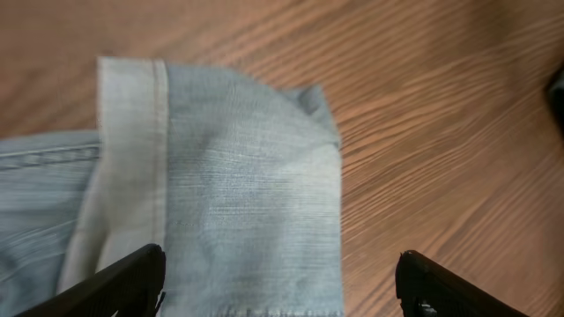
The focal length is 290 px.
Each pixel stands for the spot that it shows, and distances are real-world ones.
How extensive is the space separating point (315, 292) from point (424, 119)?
21.8 centimetres

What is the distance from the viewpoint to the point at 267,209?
20.8cm

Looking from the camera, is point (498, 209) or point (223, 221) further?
point (498, 209)

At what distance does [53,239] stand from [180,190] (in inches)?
2.79

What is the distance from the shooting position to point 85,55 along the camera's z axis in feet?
0.701

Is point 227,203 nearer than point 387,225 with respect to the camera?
Yes

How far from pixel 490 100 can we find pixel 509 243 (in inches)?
7.03

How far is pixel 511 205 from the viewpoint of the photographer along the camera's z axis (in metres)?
0.355

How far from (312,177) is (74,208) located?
0.516ft

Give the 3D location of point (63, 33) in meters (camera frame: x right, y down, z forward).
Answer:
(-0.163, -0.094, 0.209)

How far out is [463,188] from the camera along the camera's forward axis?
0.329 meters

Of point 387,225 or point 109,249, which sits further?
point 387,225

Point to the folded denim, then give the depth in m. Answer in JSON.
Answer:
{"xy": [248, 194], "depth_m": 0.201}

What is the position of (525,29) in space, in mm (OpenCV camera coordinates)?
(322, -173, 376)

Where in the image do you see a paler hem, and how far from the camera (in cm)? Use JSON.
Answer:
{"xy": [133, 142], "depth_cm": 16.3}

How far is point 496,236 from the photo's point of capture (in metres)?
0.344

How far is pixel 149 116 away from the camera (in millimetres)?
163

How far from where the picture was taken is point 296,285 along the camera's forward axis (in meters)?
0.223

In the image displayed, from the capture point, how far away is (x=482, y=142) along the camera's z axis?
342mm
